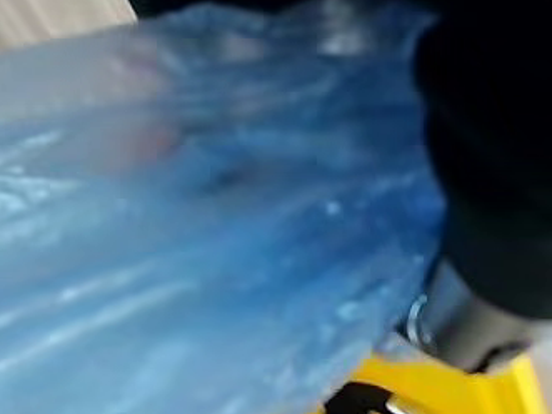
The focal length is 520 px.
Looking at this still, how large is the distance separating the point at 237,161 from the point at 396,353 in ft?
0.163

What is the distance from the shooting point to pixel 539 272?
0.069 metres

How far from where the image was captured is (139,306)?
99 mm

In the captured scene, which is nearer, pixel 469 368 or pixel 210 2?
pixel 469 368

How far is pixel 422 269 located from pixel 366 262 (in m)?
0.011

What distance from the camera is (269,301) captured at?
98 millimetres

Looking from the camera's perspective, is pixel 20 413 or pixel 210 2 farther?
pixel 210 2

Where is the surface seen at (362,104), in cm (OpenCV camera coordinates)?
(1.6, -1.9, 9.9)

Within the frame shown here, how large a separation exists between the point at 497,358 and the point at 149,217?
2.74 inches

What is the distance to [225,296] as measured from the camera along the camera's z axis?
0.099 metres

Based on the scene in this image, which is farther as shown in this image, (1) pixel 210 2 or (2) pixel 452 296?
(1) pixel 210 2

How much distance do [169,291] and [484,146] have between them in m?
0.062

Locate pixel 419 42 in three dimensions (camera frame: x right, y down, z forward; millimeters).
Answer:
(20, -23, 72)

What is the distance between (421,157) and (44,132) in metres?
0.068

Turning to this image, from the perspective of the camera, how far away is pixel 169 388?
10.0cm

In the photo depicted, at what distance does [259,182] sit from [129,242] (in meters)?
0.025

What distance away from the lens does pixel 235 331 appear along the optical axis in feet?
0.325

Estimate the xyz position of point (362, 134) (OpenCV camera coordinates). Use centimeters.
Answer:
(1.6, -1.4, 9.8)

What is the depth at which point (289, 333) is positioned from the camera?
99 millimetres

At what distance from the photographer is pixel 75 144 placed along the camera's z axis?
0.347 feet

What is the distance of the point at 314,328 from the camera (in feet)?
0.323
